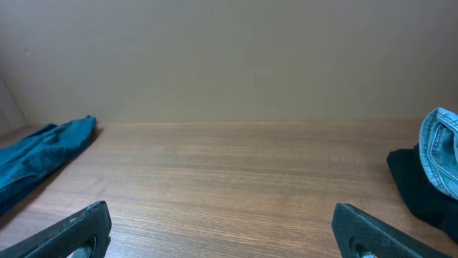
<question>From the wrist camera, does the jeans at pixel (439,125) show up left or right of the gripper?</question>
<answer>Right</answer>
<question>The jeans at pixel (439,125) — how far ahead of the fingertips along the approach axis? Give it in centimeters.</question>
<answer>18.7 centimeters</answer>
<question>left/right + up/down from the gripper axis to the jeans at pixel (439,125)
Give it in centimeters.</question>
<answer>Right 25.9 centimeters, down 4.3 centimeters</answer>
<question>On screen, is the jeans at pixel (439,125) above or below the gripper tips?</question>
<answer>Above</answer>
